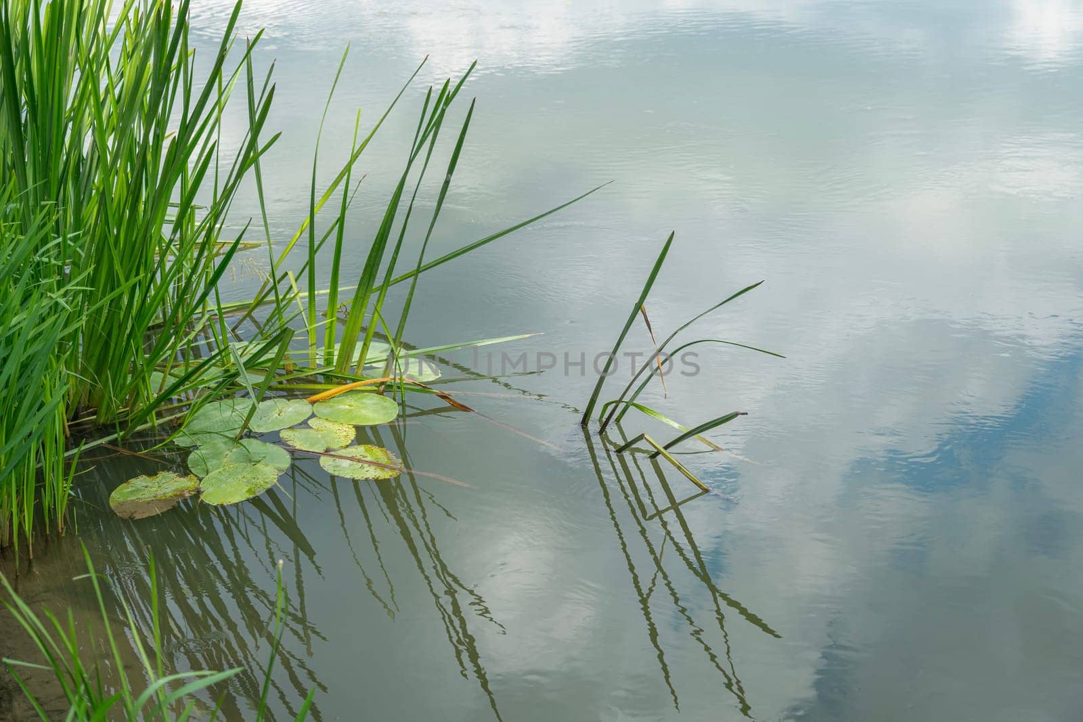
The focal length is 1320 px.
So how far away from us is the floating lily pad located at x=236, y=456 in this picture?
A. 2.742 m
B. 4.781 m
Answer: A
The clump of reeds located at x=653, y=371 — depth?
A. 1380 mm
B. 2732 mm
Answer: B
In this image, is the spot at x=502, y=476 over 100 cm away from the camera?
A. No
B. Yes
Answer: B
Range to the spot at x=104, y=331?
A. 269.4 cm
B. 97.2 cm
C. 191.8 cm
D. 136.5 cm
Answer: A
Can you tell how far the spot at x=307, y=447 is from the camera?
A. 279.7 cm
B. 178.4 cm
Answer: A
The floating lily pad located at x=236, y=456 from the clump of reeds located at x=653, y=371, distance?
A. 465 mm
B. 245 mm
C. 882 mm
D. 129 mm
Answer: C
